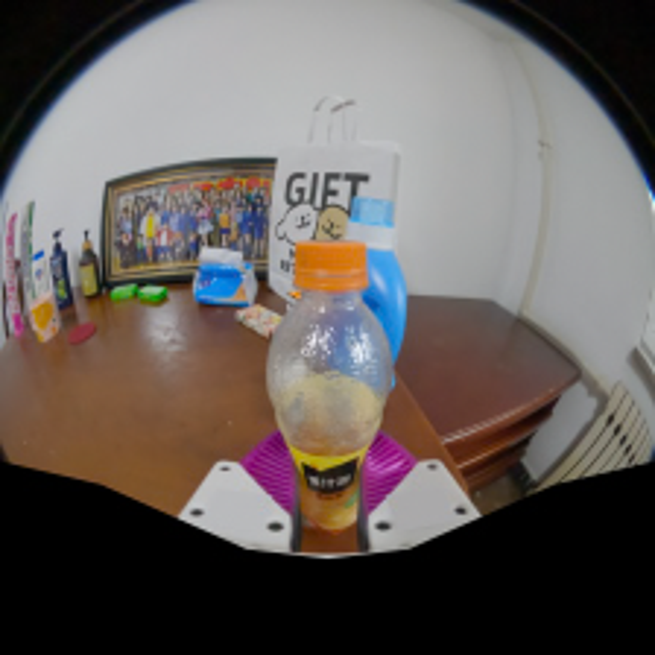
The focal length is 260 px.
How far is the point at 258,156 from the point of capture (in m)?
0.60

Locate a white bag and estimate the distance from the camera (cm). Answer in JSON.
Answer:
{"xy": [331, 206], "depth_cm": 43.6}

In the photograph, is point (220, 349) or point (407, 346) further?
point (407, 346)

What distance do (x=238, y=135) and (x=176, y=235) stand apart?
1.127ft

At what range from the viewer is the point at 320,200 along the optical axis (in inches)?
17.70

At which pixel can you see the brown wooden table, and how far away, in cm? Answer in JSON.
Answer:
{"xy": [133, 410], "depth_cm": 24.0}

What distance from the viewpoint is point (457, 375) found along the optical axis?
1.613 ft

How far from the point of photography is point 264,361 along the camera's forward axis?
378 millimetres

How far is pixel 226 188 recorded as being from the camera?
0.59 metres

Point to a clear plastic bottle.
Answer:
(328, 375)

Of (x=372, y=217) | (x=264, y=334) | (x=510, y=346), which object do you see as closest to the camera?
(x=372, y=217)

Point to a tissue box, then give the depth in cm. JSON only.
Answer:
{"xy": [220, 279], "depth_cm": 52.4}

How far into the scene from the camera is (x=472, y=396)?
43.4cm

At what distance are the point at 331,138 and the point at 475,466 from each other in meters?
1.03

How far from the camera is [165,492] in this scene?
6.43 inches

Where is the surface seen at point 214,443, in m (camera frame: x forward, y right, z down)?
(0.235, -0.123, 0.126)

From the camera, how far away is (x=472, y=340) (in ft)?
2.09

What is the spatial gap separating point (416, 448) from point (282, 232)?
498mm

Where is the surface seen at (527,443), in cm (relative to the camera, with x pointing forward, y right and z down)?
(68.3, 78.6, 46.3)

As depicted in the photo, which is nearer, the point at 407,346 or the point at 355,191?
the point at 355,191

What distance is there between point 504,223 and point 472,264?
0.920 feet
